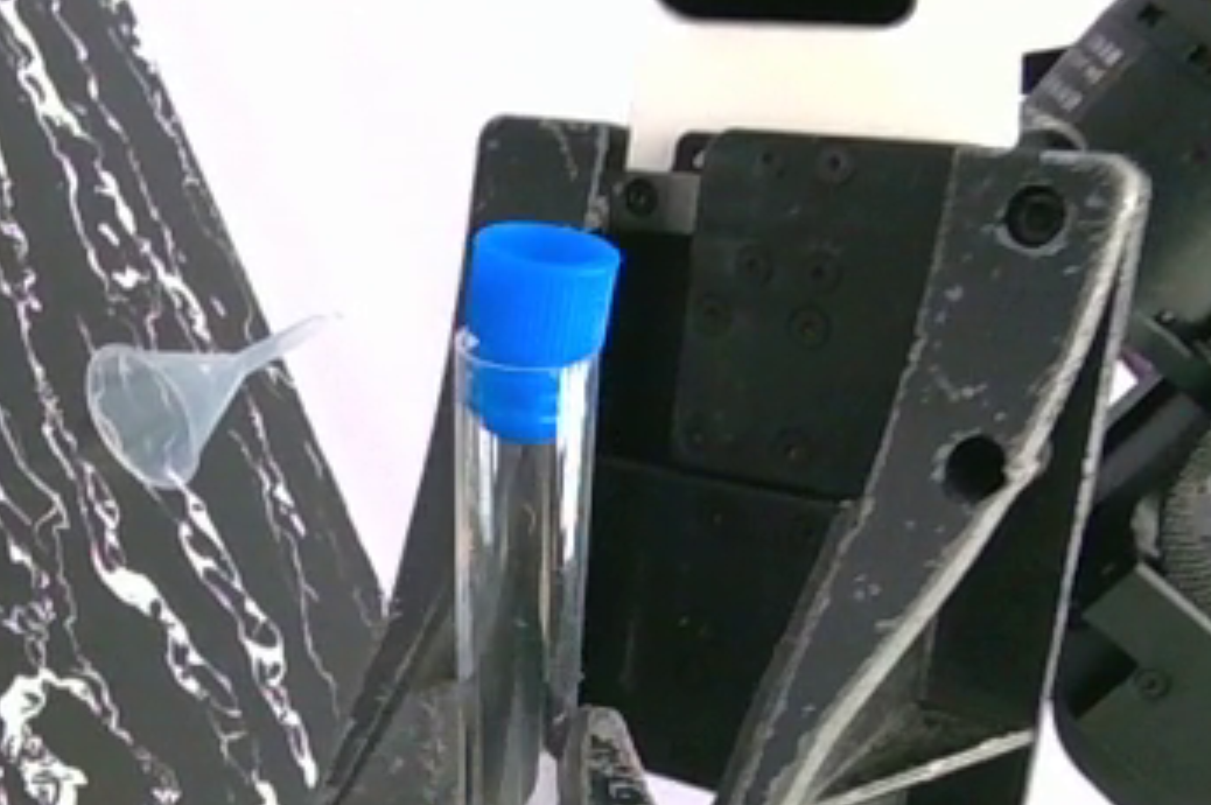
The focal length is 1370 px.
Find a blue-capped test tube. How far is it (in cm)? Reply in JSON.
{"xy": [540, 278], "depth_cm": 11.4}
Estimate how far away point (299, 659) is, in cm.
59.8
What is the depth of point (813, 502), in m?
0.196
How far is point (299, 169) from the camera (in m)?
0.734
